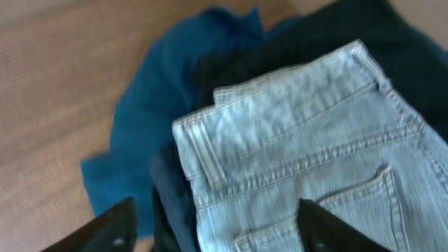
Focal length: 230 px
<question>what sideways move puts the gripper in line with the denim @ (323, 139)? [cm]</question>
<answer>right 7.8</answer>
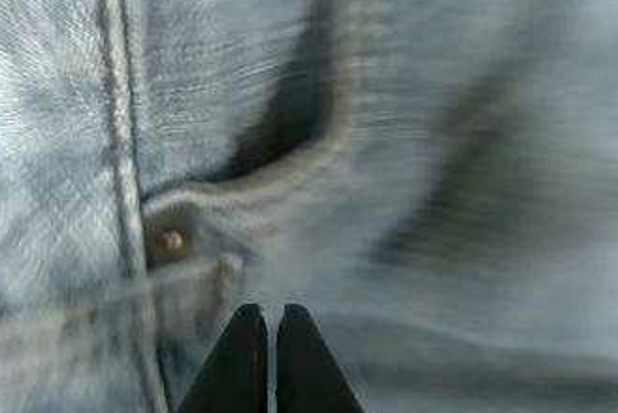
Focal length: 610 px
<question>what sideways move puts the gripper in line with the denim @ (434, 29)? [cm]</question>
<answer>right 3.6</answer>
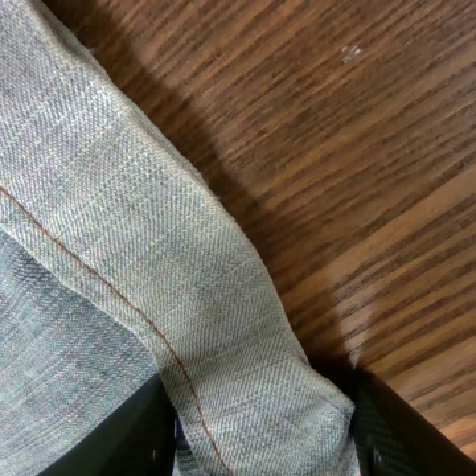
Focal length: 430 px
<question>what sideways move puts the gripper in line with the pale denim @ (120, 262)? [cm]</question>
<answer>left 2.7</answer>
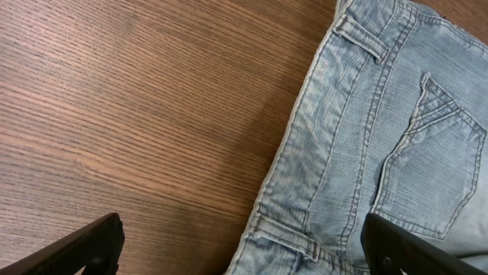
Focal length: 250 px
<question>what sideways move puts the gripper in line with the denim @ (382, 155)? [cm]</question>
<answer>right 11.7</answer>
